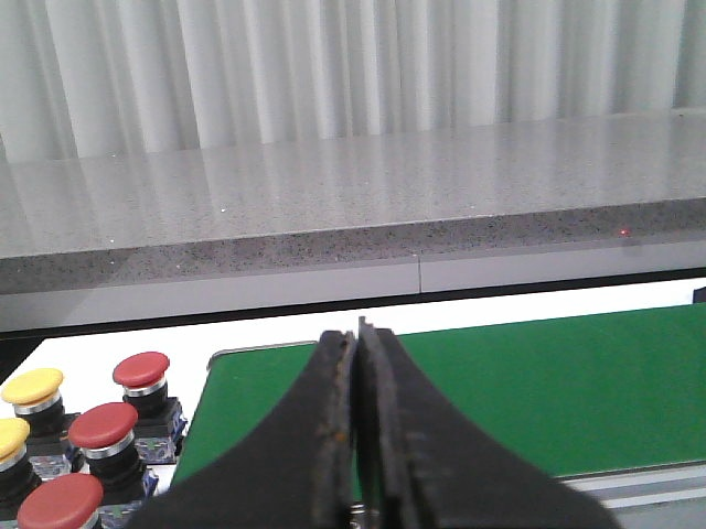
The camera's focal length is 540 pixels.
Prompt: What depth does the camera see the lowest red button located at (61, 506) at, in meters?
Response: 0.263 m

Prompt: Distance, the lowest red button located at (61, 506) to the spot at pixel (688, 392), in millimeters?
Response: 338 mm

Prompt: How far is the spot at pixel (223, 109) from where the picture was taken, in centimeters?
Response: 108.4 cm

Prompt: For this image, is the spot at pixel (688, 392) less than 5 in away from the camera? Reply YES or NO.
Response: NO

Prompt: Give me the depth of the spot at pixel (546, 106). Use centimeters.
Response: 108.3 cm

